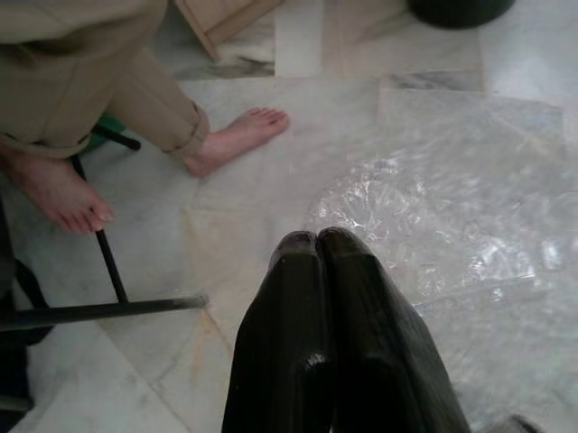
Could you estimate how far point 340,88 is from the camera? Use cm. approx. 81.9 cm
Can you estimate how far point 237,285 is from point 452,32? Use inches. approx. 28.8 in
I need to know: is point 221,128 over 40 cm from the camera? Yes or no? yes
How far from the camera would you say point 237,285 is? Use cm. approx. 72.3 cm
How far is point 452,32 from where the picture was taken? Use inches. approx. 32.5 in
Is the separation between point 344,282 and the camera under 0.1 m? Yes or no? yes
